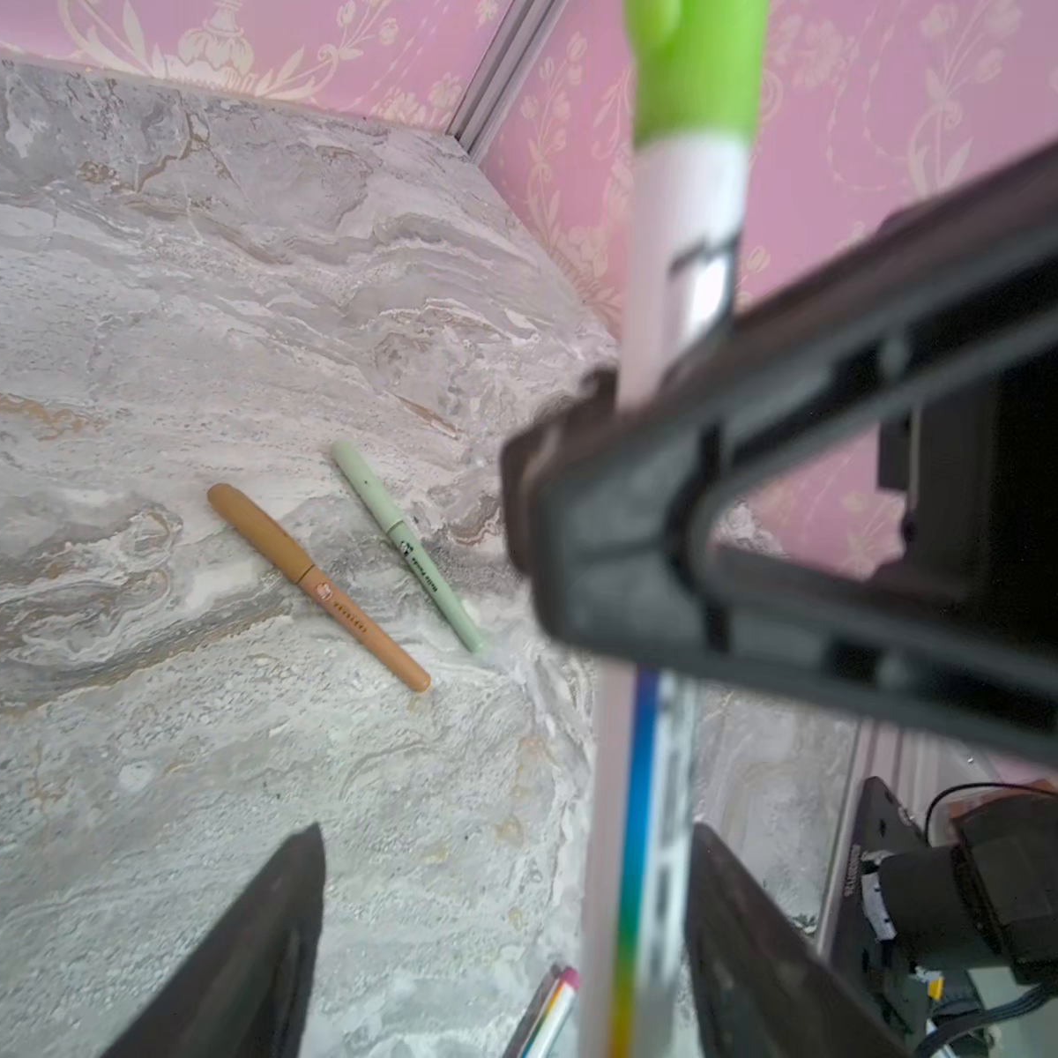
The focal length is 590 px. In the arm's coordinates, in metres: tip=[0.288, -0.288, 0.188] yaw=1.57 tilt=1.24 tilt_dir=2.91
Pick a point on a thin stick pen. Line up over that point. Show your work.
Thin stick pen: at (687, 219)
Where the gripper would land: (502, 856)
Gap right in the picture ≈ -0.031 m (as if seen from straight overhead; perspective puts the point's pixel right of the landing spot)
Gap up in the picture ≈ 0.027 m
Picture right, in the arm's axes = (cos(yaw), sin(yaw)) = (cos(1.57), sin(1.57)) = (0.001, 1.000)
Picture up, in the arm's axes = (-sin(yaw), cos(yaw)) = (-1.000, 0.001)
Move = gap right * picture right + gap up * picture up = -0.031 * (0.001, 1.000) + 0.027 * (-1.000, 0.001) = (-0.027, -0.031) m
Target = tip + move = (0.288, -0.288) + (-0.027, -0.031) = (0.261, -0.319) m
Distance to move = sqrt((-0.027)^2 + (-0.031)^2) = 0.041 m
Lined up to begin with (within 0.02 m)? 0.041 >= 0.02, so no
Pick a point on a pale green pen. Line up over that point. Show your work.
Pale green pen: at (404, 546)
Where the gripper would land: (502, 856)
Gap right in the picture ≈ 0.041 m (as if seen from straight overhead; perspective puts the point's pixel left of the landing spot)
Gap up in the picture ≈ 0.182 m
Picture right, in the arm's axes = (cos(yaw), sin(yaw)) = (cos(1.57), sin(1.57)) = (0.001, 1.000)
Picture up, in the arm's axes = (-sin(yaw), cos(yaw)) = (-1.000, 0.001)
Move = gap right * picture right + gap up * picture up = 0.041 * (0.001, 1.000) + 0.182 * (-1.000, 0.001) = (-0.182, 0.041) m
Target = tip + move = (0.288, -0.288) + (-0.182, 0.041) = (0.106, -0.247) m
Distance to move = sqrt((-0.182)^2 + 0.041^2) = 0.187 m
Lined up to begin with (within 0.02 m)? 0.187 >= 0.02, so no
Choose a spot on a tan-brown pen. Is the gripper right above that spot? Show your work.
Tan-brown pen: at (316, 585)
Where the gripper would land: (502, 856)
Gap right in the picture ≈ -0.002 m
Gap up in the picture ≈ 0.141 m
Picture right, in the arm's axes = (cos(yaw), sin(yaw)) = (cos(1.57), sin(1.57)) = (0.001, 1.000)
Picture up, in the arm's axes = (-sin(yaw), cos(yaw)) = (-1.000, 0.001)
Move = gap right * picture right + gap up * picture up = -0.002 * (0.001, 1.000) + 0.141 * (-1.000, 0.001) = (-0.141, -0.002) m
Target = tip + move = (0.288, -0.288) + (-0.141, -0.002) = (0.147, -0.290) m
Distance to move = sqrt((-0.141)^2 + (-0.002)^2) = 0.141 m
Lined up (within 0.02 m)? 0.141 >= 0.02, so no
